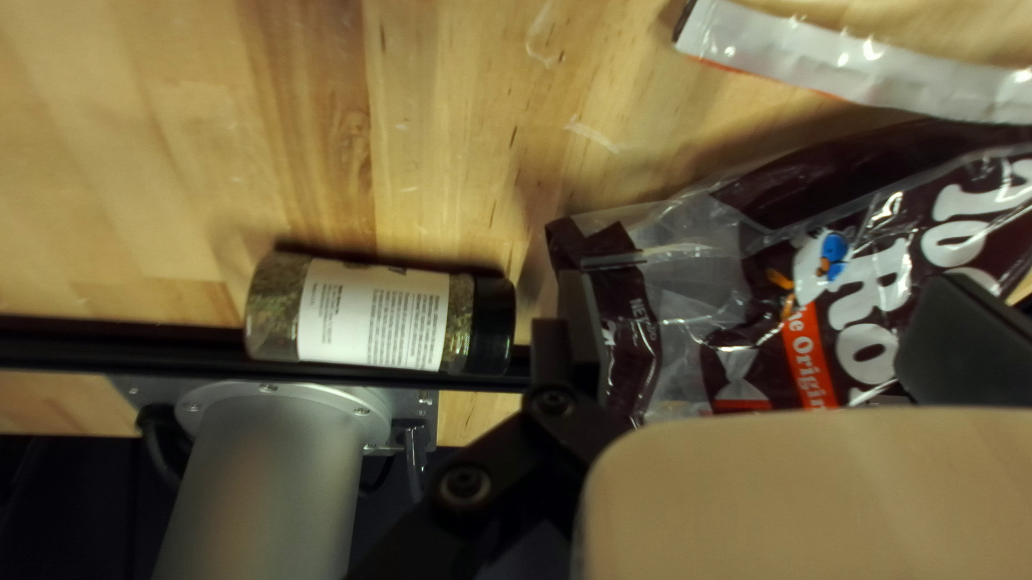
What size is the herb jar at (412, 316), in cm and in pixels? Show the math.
Real size ≈ 10.7 cm
Endpoints: (247, 303), (514, 325)
Size in pixels = √((514 - 247)² + (325 - 303)²) = 268 px
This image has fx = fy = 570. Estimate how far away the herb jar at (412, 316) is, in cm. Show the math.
Distance = focal length · real size / size in pixels = 570 · 10.7 / 268 = 22.8 cm
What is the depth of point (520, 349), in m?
0.32
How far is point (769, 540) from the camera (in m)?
0.06
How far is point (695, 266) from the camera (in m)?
0.19
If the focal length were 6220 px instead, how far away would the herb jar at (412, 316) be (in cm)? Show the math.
Distance = focal length · real size / size in pixels = 6220 · 10.7 / 268 = 248.3 cm
